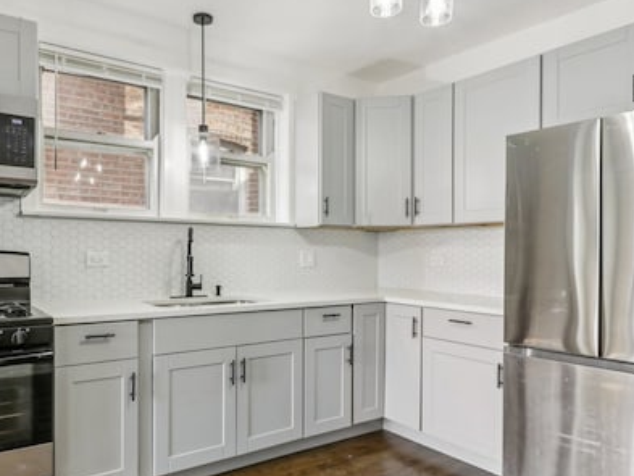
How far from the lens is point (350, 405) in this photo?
318 cm

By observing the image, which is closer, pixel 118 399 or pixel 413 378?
pixel 118 399

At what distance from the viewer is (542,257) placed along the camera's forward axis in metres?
2.46

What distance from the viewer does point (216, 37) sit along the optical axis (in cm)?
325

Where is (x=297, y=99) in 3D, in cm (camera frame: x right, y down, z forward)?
(-16, -100, 370)

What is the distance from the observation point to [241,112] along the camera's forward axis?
3591 mm

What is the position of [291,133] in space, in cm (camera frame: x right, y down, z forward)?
(-20, -75, 366)

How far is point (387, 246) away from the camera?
13.8 feet

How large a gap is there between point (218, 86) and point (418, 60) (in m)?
1.51

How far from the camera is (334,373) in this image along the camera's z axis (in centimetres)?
311

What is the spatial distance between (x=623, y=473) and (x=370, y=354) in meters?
1.45

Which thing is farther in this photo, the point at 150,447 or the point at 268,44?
the point at 268,44

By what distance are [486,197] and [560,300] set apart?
3.13 ft

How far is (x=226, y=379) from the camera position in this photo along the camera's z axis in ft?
8.58

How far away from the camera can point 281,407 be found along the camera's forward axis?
2.84 m

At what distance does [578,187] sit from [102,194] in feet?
8.16

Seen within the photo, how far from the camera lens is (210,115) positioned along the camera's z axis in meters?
3.41

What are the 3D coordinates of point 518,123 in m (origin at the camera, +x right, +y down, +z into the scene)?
(1.13, -0.65, 3.06)

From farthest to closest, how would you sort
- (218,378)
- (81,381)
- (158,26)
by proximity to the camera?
(158,26) > (218,378) > (81,381)

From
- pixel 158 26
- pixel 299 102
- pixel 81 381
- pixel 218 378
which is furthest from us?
pixel 299 102

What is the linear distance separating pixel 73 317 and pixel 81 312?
12cm

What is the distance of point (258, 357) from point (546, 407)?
1.41 meters

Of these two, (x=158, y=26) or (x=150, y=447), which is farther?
(x=158, y=26)
